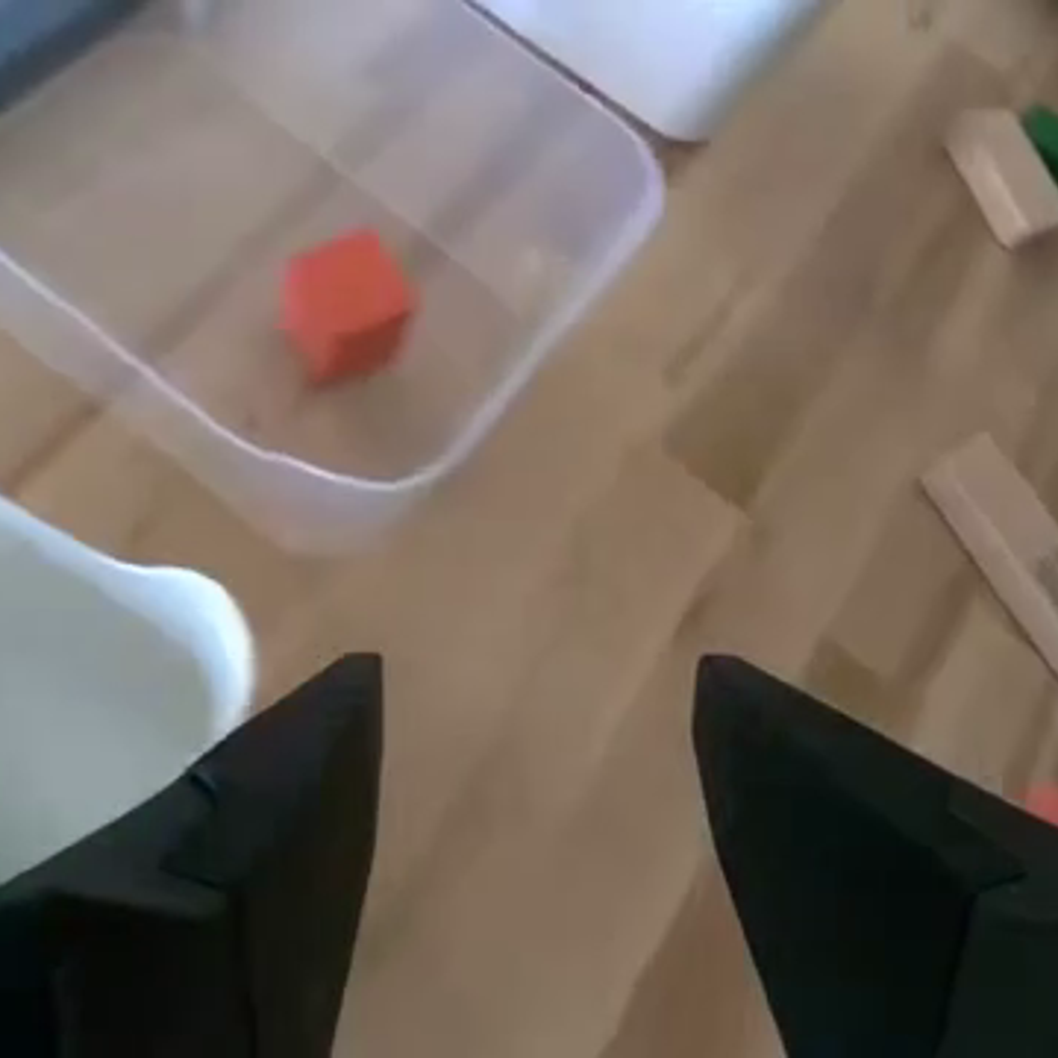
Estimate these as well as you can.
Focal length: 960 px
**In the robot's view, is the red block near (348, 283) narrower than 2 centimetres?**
No

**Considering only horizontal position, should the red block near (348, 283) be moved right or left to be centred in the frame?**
Right

